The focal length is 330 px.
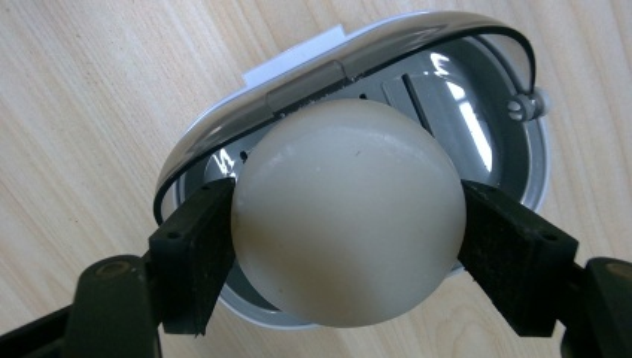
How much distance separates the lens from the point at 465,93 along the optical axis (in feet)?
0.431

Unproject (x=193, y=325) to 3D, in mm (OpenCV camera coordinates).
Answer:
(-26, 32, 70)

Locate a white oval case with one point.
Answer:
(298, 63)

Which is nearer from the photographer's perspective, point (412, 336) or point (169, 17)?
point (169, 17)

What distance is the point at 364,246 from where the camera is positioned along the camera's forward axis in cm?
8.0

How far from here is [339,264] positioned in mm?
81

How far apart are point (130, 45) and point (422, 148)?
0.454 feet

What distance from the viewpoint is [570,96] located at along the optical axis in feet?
0.489

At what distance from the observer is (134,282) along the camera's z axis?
61mm

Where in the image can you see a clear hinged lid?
(224, 127)

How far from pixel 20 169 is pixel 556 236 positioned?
0.715ft

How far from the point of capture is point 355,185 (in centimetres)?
7.6

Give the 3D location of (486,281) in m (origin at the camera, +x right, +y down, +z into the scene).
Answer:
(0.044, 0.026, 0.082)

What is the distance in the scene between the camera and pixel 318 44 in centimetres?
14.3

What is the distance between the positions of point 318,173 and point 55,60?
0.148m

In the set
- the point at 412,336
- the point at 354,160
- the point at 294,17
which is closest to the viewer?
the point at 354,160

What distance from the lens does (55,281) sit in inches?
6.83

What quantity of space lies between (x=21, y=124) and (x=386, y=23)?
17.7 cm

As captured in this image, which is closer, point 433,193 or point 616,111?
point 433,193
